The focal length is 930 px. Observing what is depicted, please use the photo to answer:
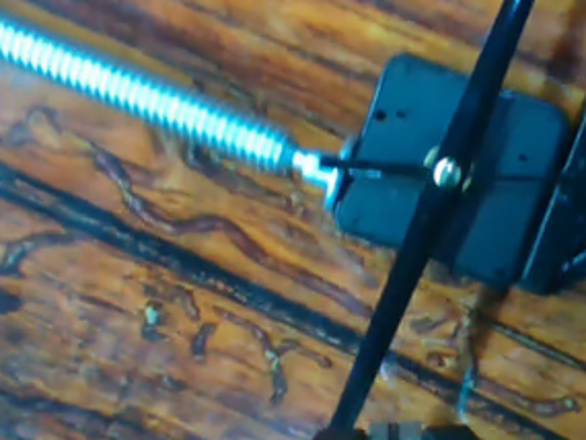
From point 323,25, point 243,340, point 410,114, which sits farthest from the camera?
point 243,340

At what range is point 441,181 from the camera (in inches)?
9.49

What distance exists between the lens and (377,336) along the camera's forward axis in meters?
0.27

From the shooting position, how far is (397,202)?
25.4cm

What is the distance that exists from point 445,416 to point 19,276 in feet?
0.47

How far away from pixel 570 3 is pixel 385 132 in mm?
67

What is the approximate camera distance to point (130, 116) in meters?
0.29

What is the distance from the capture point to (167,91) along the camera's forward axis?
269mm

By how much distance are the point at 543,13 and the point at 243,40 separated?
90 mm

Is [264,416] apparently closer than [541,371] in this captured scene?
No

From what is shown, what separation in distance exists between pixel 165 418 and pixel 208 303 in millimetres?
41

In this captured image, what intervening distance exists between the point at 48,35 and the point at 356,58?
8.8cm

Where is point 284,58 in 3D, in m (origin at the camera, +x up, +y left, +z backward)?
(0.049, 0.003, -0.281)

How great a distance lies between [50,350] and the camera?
31.4cm

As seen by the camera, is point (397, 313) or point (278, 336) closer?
point (397, 313)

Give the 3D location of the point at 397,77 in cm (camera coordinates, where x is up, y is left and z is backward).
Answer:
(4.0, -2.9, -25.5)

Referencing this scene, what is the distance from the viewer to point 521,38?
0.26 meters

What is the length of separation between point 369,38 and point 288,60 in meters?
0.03

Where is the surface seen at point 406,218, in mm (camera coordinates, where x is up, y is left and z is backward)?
(0, -31, -254)

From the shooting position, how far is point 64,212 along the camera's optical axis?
1.000 ft

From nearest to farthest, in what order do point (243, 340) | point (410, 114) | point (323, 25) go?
1. point (410, 114)
2. point (323, 25)
3. point (243, 340)

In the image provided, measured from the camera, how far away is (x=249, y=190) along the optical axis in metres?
0.29
